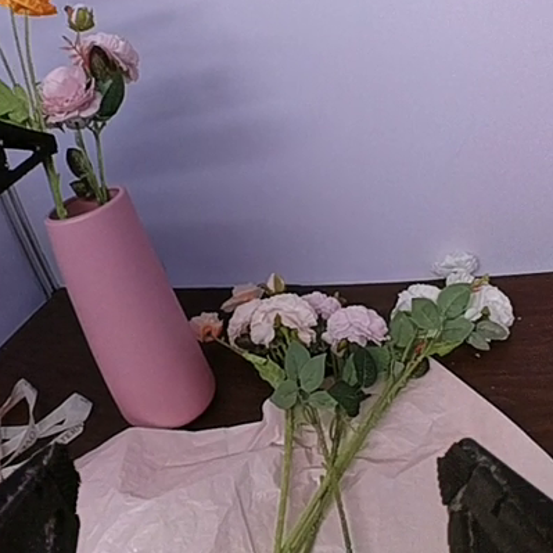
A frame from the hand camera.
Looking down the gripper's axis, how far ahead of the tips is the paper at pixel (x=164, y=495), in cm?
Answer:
18.2 cm
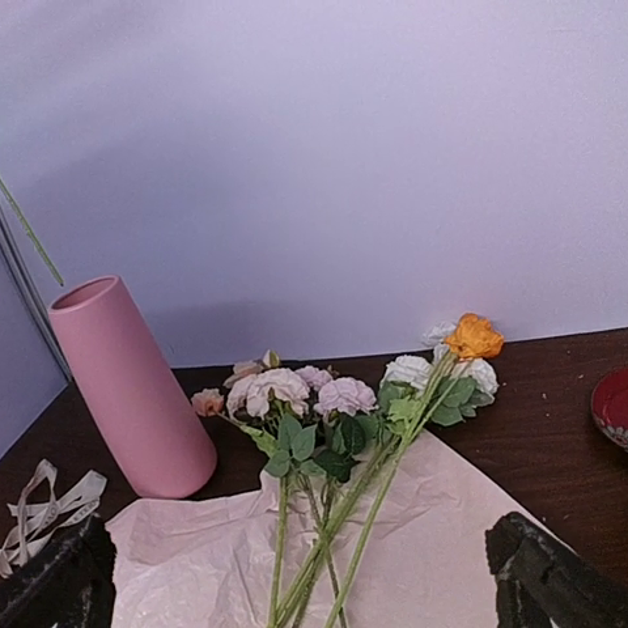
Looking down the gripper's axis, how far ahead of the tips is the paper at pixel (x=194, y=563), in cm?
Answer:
18.2 cm
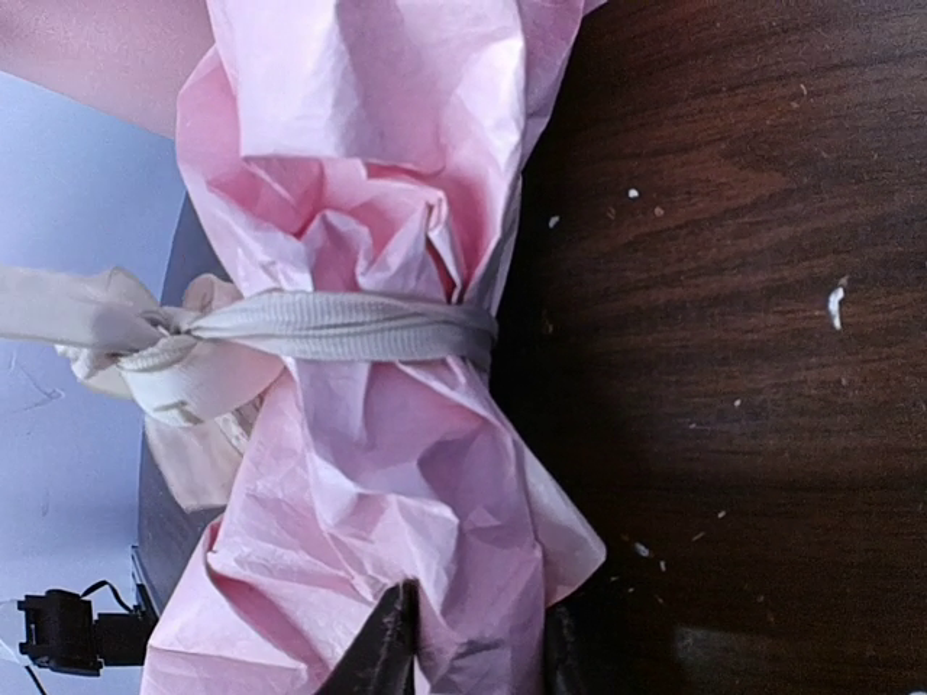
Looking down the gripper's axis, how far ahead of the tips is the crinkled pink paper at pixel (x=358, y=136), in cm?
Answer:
1.0 cm
